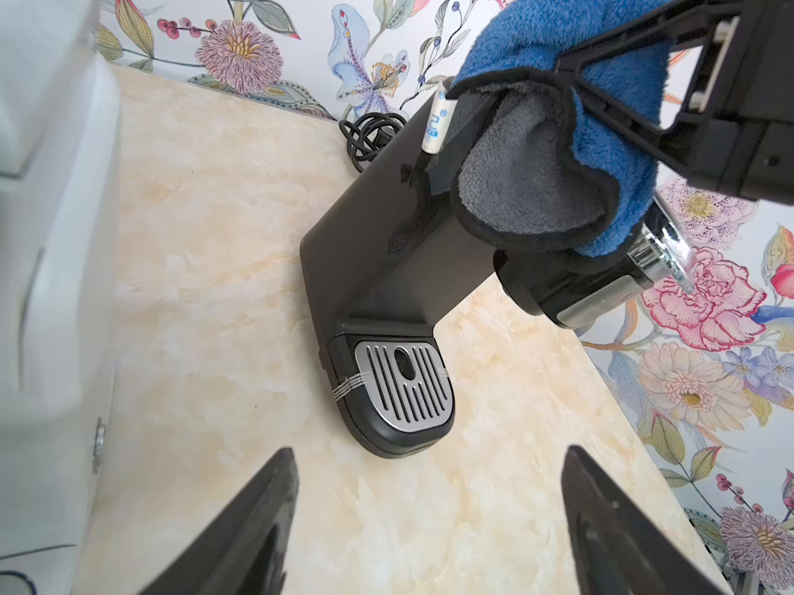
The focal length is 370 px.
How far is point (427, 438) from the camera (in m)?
0.275
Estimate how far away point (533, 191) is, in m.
0.166
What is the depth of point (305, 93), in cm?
50.3
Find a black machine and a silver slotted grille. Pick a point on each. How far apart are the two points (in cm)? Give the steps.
Black machine: at (384, 235), depth ≈ 25.4 cm
Silver slotted grille: at (404, 390), depth ≈ 28.1 cm
Offset in the image plane ≈ 10.9 cm
Depth offset = 28.1 − 25.4 = 2.7 cm
Distance = √(offset in the image plane² + depth offset²) = √(10.9² + 2.7²) = 11.2 cm
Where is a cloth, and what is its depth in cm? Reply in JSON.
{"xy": [537, 23], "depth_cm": 16.2}
